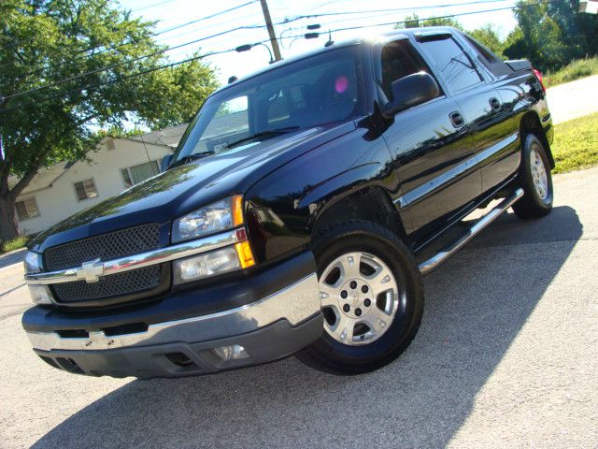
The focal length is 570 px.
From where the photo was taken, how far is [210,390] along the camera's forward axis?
3.57 m

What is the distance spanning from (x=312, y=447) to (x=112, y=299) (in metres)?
1.20

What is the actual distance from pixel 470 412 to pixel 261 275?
3.80 ft

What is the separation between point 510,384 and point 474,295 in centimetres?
139

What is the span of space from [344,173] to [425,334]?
124 cm

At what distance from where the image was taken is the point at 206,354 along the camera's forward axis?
2631 millimetres

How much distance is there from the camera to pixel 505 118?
4.98 meters

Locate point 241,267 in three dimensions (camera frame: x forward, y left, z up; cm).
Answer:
(263, 26, -20)

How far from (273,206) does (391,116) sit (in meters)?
1.28

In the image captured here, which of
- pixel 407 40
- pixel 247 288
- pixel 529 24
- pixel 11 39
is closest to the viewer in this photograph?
pixel 247 288

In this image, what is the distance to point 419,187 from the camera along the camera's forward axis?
3738 mm

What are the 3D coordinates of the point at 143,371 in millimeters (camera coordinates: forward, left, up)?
(2787, 757, -716)

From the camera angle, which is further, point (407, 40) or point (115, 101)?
point (115, 101)

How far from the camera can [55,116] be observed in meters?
28.4

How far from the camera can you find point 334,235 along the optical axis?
2936 mm

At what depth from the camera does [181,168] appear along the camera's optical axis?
12.6 feet

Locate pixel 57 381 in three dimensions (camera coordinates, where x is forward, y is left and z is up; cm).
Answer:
(434, 183, -119)

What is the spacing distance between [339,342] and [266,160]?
104 centimetres

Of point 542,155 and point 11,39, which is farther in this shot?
point 11,39

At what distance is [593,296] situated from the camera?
3.65m

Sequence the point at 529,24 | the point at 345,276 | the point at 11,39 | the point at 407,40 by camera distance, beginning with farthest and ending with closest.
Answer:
the point at 529,24
the point at 11,39
the point at 407,40
the point at 345,276

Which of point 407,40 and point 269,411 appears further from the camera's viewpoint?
point 407,40

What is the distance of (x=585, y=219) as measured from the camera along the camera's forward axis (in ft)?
17.9
